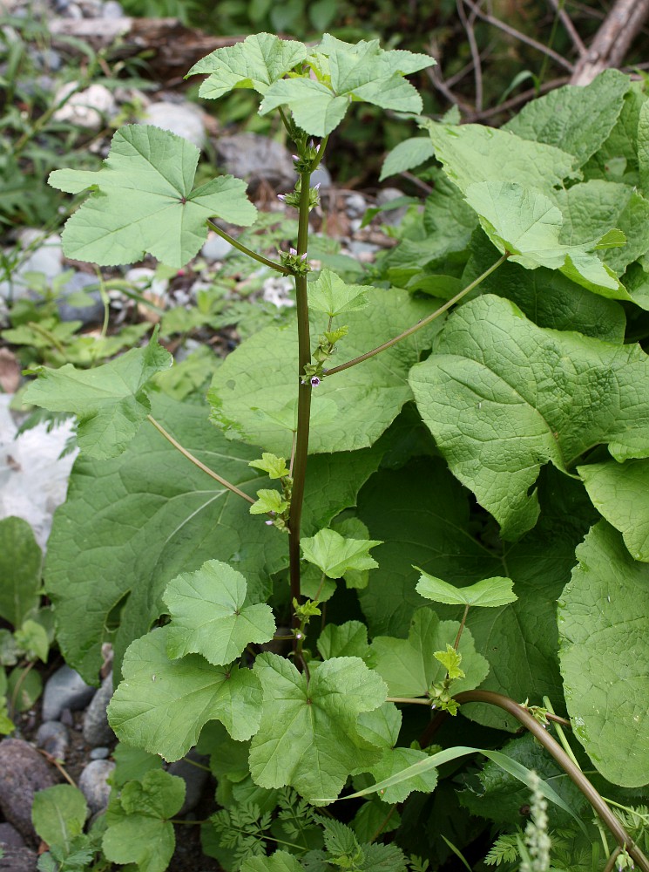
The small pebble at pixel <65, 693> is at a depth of 1.288 m.
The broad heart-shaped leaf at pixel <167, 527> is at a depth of 1.094 m.
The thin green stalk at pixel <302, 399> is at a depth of 0.908 m.
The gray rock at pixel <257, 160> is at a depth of 2.162 m.
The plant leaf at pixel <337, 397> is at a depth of 1.076 m.
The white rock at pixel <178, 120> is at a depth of 2.181 m.
